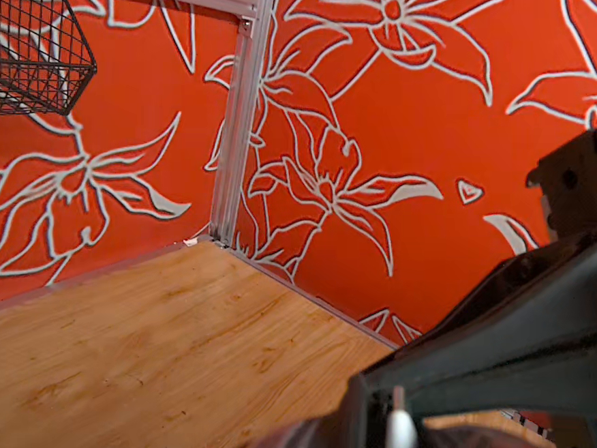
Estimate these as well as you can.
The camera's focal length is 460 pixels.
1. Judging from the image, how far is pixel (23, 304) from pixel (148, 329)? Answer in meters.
0.148 m
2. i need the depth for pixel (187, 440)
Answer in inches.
20.6 in
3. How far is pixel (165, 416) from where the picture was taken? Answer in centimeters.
54.9 cm
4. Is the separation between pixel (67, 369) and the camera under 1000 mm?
yes
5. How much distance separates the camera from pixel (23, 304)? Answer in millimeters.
676 mm
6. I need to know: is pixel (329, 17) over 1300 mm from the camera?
no
